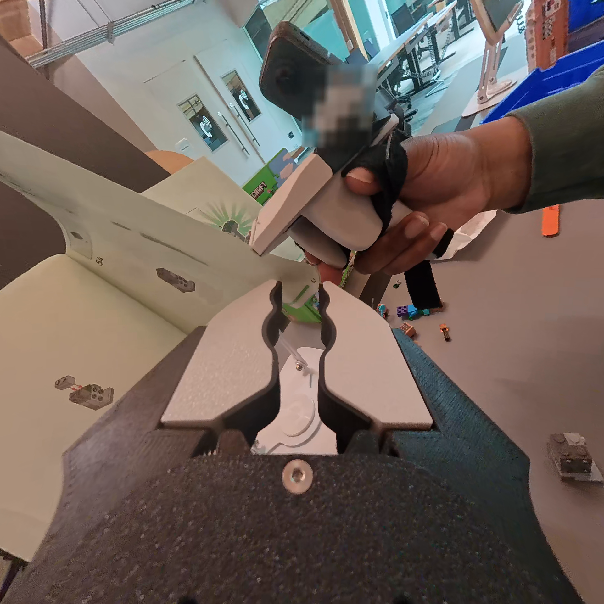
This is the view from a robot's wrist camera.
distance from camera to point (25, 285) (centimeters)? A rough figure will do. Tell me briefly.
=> 21 cm, roughly.
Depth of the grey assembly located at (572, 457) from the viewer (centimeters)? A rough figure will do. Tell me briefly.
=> Its depth is about 17 cm.
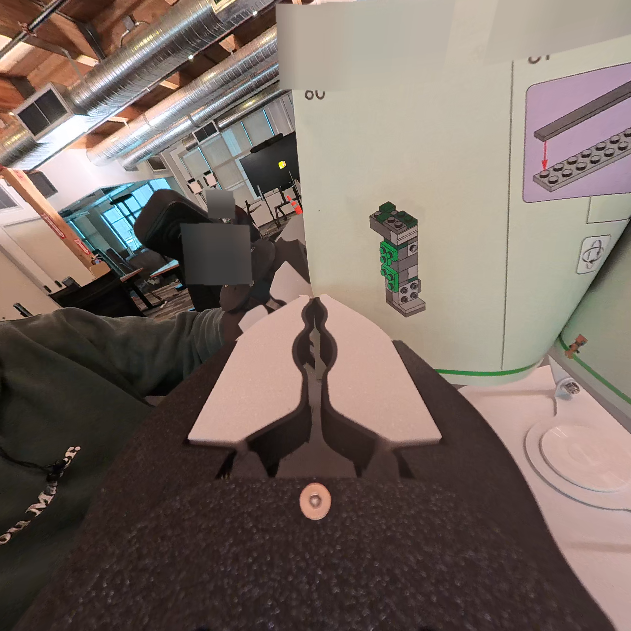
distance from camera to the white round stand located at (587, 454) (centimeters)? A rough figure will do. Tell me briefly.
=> 25 cm, roughly.
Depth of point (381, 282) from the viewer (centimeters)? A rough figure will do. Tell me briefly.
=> Its depth is about 13 cm.
